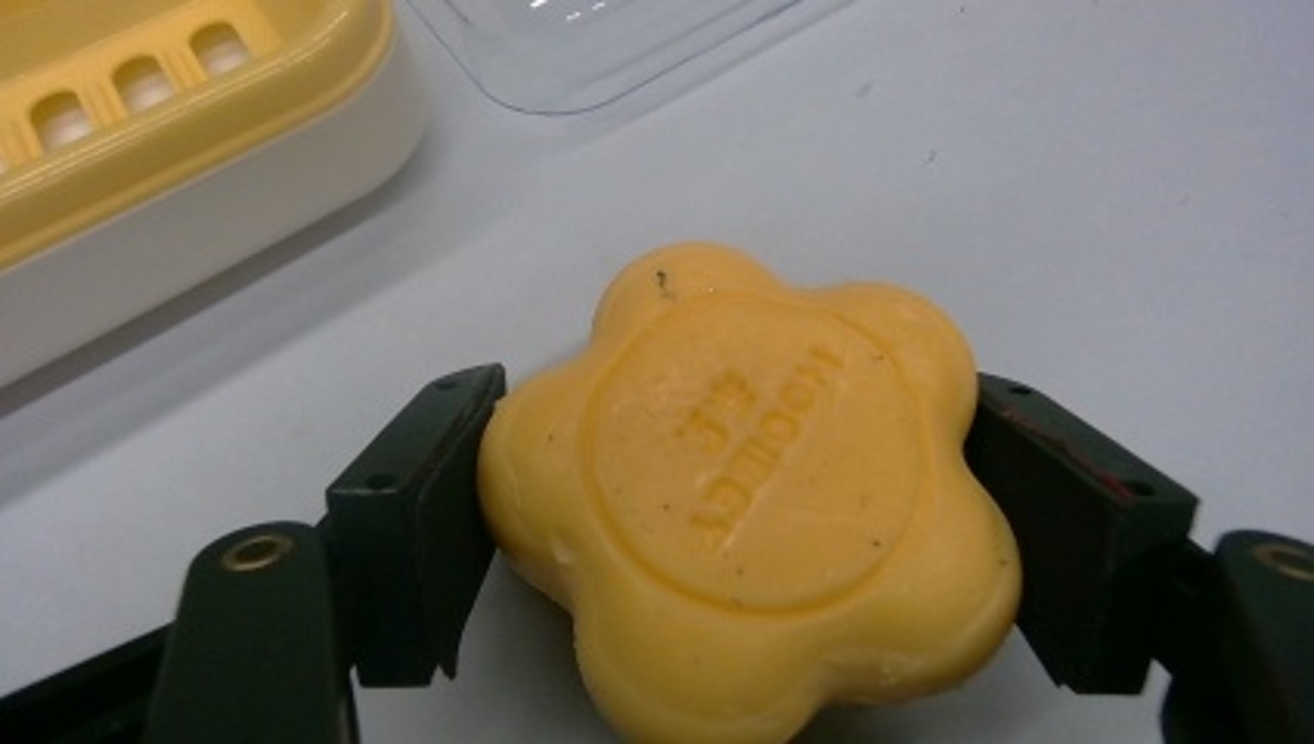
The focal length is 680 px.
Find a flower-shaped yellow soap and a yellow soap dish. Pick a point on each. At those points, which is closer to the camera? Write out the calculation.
Flower-shaped yellow soap: pixel (736, 503), depth ≈ 6.6 cm
Yellow soap dish: pixel (212, 116), depth ≈ 10.2 cm
Compare the depths: 6.6 < 10.2
Closer: flower-shaped yellow soap
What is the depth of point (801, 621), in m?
0.062
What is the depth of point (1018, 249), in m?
0.127
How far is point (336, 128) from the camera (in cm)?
11.3
